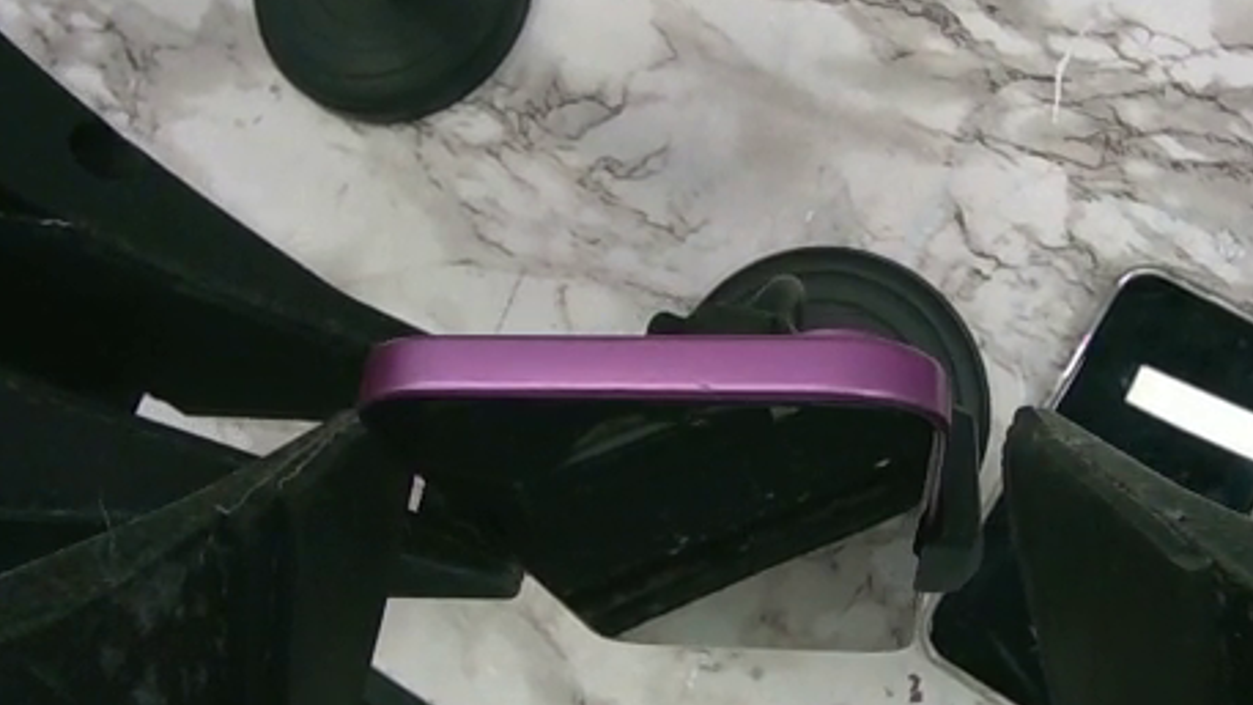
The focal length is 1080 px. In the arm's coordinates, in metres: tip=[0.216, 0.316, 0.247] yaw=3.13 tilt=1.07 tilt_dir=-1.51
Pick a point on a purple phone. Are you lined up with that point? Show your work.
Purple phone: pixel (651, 470)
Where the gripper would land if it went straight down: (698, 439)
Gap right in the image ≈ -0.006 m
Gap up in the image ≈ -0.004 m
Image right, in the arm's axes = (cos(yaw), sin(yaw)) = (cos(3.13), sin(3.13)) = (-1.000, 0.012)
Image up, in the arm's axes = (-sin(yaw), cos(yaw)) = (-0.012, -1.000)
Move = gap right × image right + gap up × image up = -0.006 × (-1.000, 0.012) + (-0.004) × (-0.012, -1.000) = (0.006, 0.004) m
Goal = tip + move = (0.216, 0.316) + (0.006, 0.004) = (0.222, 0.320) m
Length of the move = √(0.006² + 0.004²) = 0.007 m
Lined up (within 0.02 m)? 0.007 < 0.02, so yes
